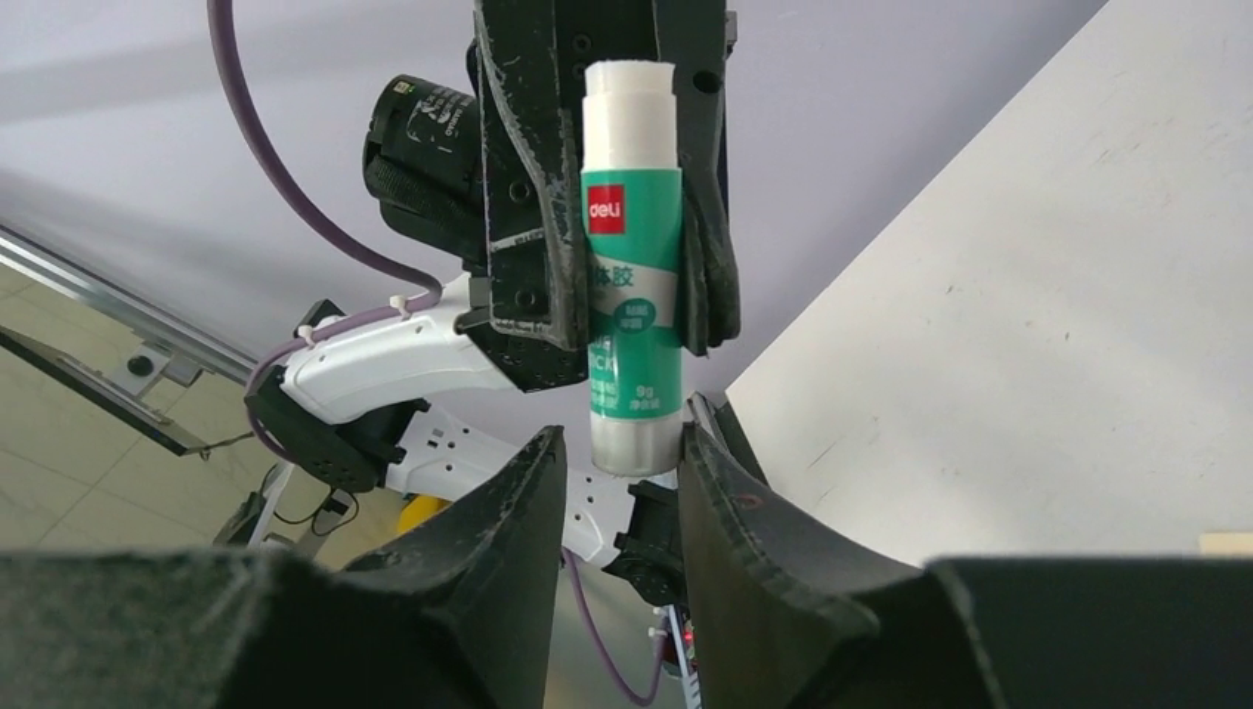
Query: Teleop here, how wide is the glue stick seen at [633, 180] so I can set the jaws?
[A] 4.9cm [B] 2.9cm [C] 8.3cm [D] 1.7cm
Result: [D]
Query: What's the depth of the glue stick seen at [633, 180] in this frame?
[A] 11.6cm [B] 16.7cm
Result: [A]
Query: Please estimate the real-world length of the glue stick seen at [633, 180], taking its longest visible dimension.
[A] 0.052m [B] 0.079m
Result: [B]
